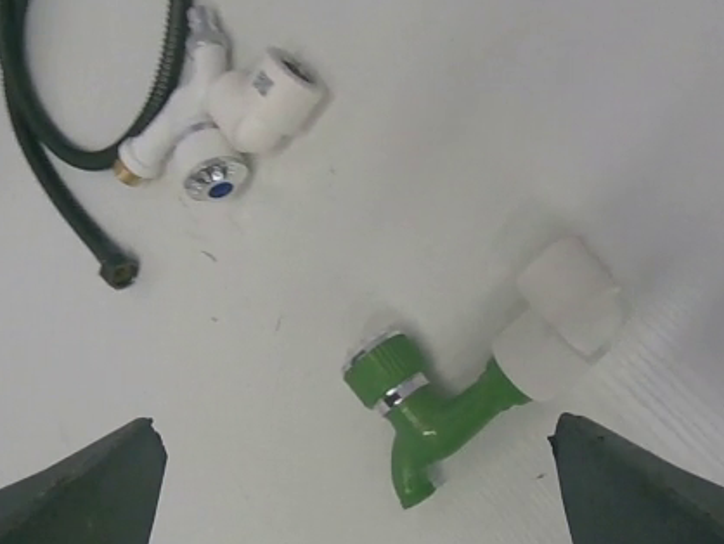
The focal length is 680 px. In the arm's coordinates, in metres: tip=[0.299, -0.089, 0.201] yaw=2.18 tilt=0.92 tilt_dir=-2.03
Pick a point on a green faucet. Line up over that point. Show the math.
Green faucet: pixel (435, 421)
Where the gripper would land: (569, 354)
Error right in the image ~ -0.065 m
Error up in the image ~ -0.037 m
Image right, in the arm's axes = (cos(yaw), sin(yaw)) = (cos(2.18), sin(2.18)) = (-0.572, 0.820)
Image up, in the arm's axes = (-sin(yaw), cos(yaw)) = (-0.820, -0.572)
Move = error right * image right + error up * image up = -0.065 * (-0.572, 0.820) + (-0.037) * (-0.820, -0.572) = (0.068, -0.032) m
New position = tip + move = (0.299, -0.089) + (0.068, -0.032) = (0.367, -0.121) m
Distance to move = sqrt(0.068**2 + (-0.032)**2) = 0.075 m
Lined up before the move (within 0.02 m)? 0.075 >= 0.02, so no
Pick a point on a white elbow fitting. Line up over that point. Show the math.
White elbow fitting: pixel (262, 106)
Where the gripper would land: (569, 354)
Error right in the image ~ -0.159 m
Error up in the image ~ 0.120 m
Image right, in the arm's axes = (cos(yaw), sin(yaw)) = (cos(2.18), sin(2.18)) = (-0.572, 0.820)
Image up, in the arm's axes = (-sin(yaw), cos(yaw)) = (-0.820, -0.572)
Move = error right * image right + error up * image up = -0.159 * (-0.572, 0.820) + 0.120 * (-0.820, -0.572) = (-0.007, -0.199) m
New position = tip + move = (0.299, -0.089) + (-0.007, -0.199) = (0.292, -0.288) m
Distance to move = sqrt((-0.007)**2 + (-0.199)**2) = 0.199 m
Lined up before the move (within 0.02 m)? 0.199 >= 0.02, so no
